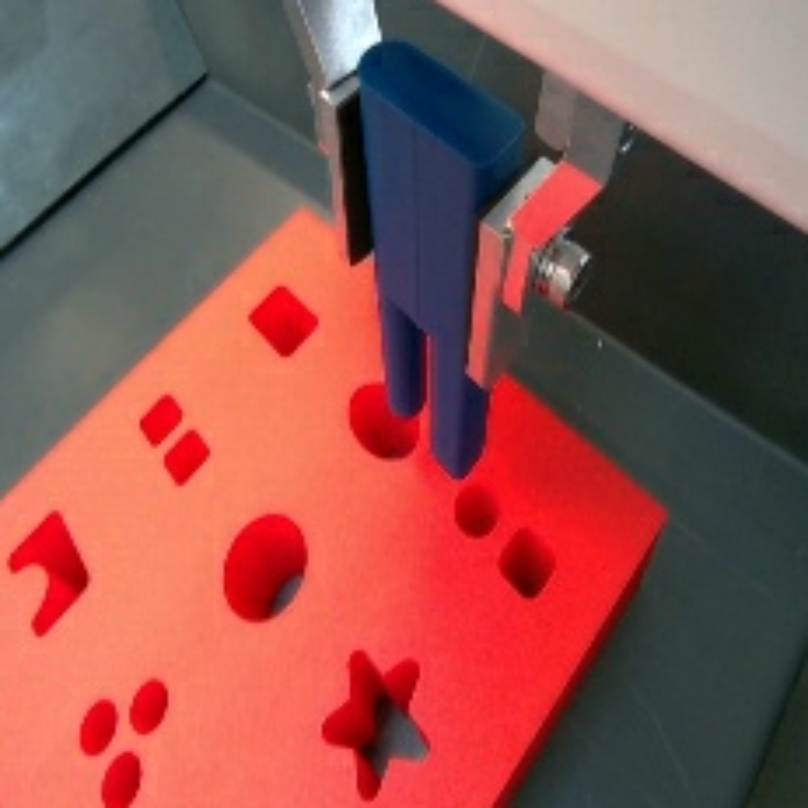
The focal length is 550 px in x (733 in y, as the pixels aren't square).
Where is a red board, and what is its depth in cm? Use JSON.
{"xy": [211, 613], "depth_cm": 21.7}
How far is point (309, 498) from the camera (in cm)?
23.3
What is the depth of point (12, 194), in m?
0.435
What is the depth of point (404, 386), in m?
0.187
